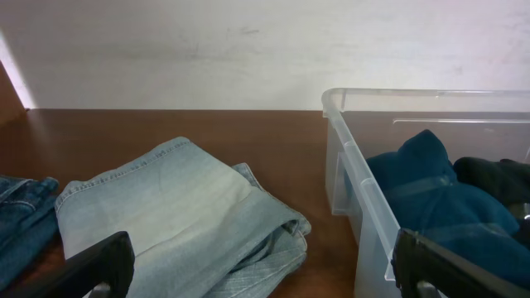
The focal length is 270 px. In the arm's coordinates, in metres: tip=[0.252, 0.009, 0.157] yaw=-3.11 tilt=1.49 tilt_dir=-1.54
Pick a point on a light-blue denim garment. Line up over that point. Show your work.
Light-blue denim garment: at (219, 245)
Going straight down, the gripper lands: below the picture
Offset right in the picture ≈ -0.041 m
Offset up in the picture ≈ 0.101 m
Picture right, in the arm's axes = (cos(yaw), sin(yaw)) = (cos(-3.11), sin(-3.11)) = (-1.000, -0.032)
Picture up, in the arm's axes = (-sin(yaw), cos(yaw)) = (0.032, -1.000)
Move = offset right * picture right + offset up * picture up = -0.041 * (-1.000, -0.032) + 0.101 * (0.032, -1.000) = (0.044, -0.100) m
Target = tip + move = (0.252, 0.009) + (0.044, -0.100) = (0.296, -0.091) m
Length of the move = sqrt(0.044^2 + (-0.100)^2) = 0.109 m
Lined up already (within 0.02 m)? 0.109 >= 0.02, so no
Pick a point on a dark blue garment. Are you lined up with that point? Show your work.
Dark blue garment: at (28, 220)
Going straight down, the gripper lands: below the picture
Offset right in the picture ≈ -0.247 m
Offset up in the picture ≈ 0.137 m
Picture right, in the arm's axes = (cos(yaw), sin(yaw)) = (cos(-3.11), sin(-3.11)) = (-1.000, -0.032)
Picture up, in the arm's axes = (-sin(yaw), cos(yaw)) = (0.032, -1.000)
Move = offset right * picture right + offset up * picture up = -0.247 * (-1.000, -0.032) + 0.137 * (0.032, -1.000) = (0.251, -0.129) m
Target = tip + move = (0.252, 0.009) + (0.251, -0.129) = (0.503, -0.120) m
Length of the move = sqrt(0.251^2 + (-0.129)^2) = 0.282 m
Lined up (within 0.02 m)? 0.282 >= 0.02, so no
